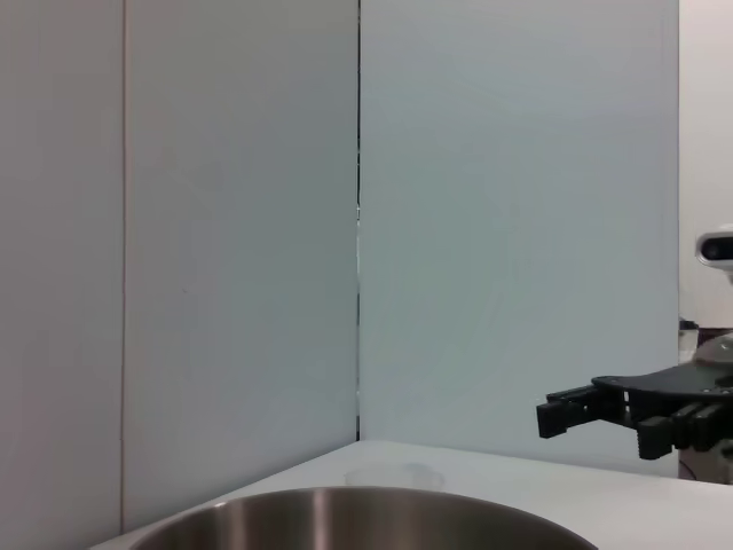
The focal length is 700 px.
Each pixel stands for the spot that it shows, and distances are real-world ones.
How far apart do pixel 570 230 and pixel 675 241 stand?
0.11 metres

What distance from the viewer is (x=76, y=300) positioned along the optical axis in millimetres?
561

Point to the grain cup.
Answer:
[392,477]

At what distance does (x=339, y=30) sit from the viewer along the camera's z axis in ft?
2.88

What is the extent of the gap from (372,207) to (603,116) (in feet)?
0.98

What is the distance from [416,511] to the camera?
0.40 metres

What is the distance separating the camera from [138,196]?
61.2 cm

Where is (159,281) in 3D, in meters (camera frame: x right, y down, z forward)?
(-0.180, 0.003, 0.635)

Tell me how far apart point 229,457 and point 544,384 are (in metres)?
0.37

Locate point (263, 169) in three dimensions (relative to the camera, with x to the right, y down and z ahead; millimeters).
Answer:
(-103, -118, 758)

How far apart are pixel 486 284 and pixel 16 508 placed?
55.1 cm

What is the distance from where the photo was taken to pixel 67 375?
556 millimetres

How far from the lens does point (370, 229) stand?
0.92 m

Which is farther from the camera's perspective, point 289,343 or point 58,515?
point 289,343

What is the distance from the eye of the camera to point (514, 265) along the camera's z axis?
0.84 m

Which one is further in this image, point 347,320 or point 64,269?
point 347,320

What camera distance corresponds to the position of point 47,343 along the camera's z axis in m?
0.54

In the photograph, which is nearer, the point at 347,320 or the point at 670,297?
the point at 670,297
